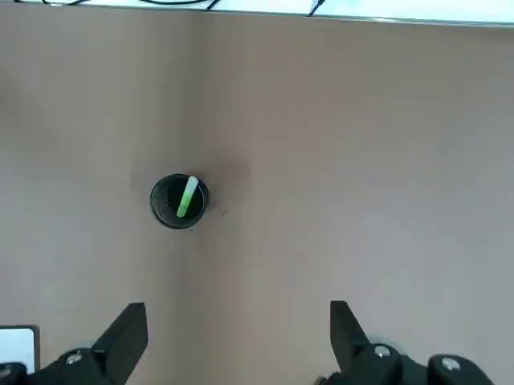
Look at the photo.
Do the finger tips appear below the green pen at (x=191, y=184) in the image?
yes
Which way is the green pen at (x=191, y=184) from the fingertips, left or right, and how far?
left 9.9 centimetres
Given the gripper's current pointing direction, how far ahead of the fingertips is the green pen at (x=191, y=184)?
34.6 centimetres
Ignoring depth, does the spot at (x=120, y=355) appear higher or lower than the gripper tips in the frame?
lower
